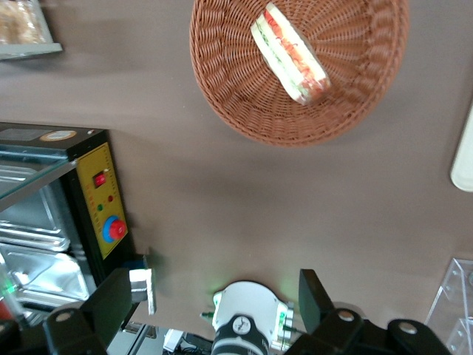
**the move, not forward, that aims the claw at the sandwich at 290,54, in centimeters? Positive means right and up.**
[7.9, 17.8]

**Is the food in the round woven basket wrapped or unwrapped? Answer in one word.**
Wrapped

**If the gripper moves 30 cm in the direction it points, is it still short of the sandwich at 290,54, or not? True or false?**
false

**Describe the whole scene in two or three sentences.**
A round woven basket with a wrapped sandwich in it sits on a plain grey-brown surface. To the left is a black appliance with a yellow control panel and metal trays inside, and a clear plastic container is at the right edge. Black gripper parts and a white, rounded robot part show along the bottom.

**So is the round reddish-brown basket at 244,111 left of the fingers, or right of them?**
right

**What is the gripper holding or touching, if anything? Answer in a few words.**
Nothing that can be seen

**Is the round reddish-brown basket at 244,111 beyond where the jaws end up after a 20 cm advance along their pointing direction? True or false?**
true

